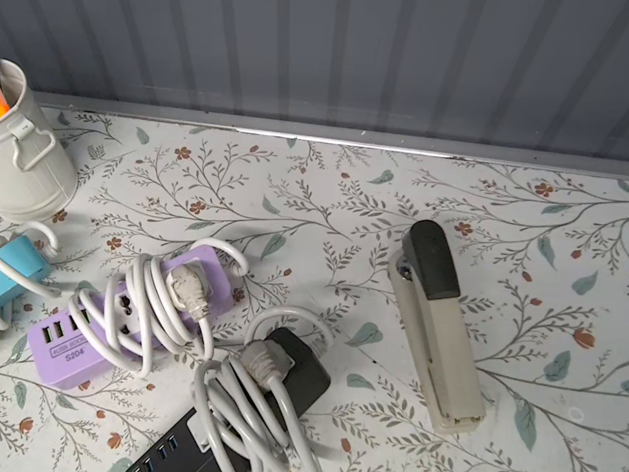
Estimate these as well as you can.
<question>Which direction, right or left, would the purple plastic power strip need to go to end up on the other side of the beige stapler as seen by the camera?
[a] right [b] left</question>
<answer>a</answer>
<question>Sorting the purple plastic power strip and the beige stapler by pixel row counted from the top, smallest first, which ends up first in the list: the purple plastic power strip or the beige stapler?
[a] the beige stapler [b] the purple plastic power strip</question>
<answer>a</answer>
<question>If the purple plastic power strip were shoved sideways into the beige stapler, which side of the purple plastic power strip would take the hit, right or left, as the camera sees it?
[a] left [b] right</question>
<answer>b</answer>
